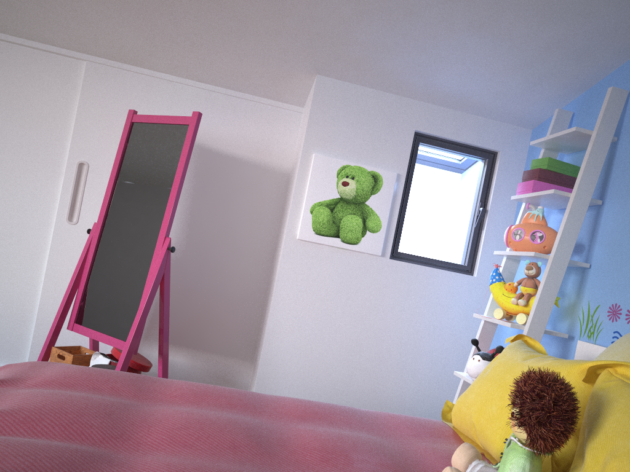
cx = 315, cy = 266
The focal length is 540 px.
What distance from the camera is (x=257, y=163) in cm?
309

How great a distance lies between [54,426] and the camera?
3.75 ft

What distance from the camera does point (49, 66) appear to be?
2.91 metres

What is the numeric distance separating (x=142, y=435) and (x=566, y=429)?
2.94 ft

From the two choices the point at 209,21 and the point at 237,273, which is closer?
the point at 209,21

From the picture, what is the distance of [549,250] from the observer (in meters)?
2.34

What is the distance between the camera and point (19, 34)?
9.24 ft

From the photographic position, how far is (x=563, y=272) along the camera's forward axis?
222cm

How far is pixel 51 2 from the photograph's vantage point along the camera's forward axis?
252 cm

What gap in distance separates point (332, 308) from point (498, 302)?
32.5 inches

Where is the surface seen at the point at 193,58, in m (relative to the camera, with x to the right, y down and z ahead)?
(-0.62, -1.06, 2.79)

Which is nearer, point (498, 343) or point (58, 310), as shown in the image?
point (58, 310)

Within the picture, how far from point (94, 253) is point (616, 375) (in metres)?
2.30

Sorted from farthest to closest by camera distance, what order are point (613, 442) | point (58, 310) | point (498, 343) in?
point (498, 343) → point (58, 310) → point (613, 442)

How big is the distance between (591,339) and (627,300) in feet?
0.76

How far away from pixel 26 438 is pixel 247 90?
2342 millimetres

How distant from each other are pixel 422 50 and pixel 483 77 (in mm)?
344

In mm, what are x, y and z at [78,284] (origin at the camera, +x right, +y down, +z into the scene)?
(-1165, 93, 2683)

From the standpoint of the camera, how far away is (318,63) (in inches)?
105

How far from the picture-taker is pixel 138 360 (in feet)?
8.57

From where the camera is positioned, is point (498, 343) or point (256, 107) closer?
point (498, 343)

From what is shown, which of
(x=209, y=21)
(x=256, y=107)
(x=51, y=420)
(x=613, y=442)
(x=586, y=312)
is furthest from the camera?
(x=256, y=107)

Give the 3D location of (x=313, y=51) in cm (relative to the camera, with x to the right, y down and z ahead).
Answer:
(-1, -101, 258)
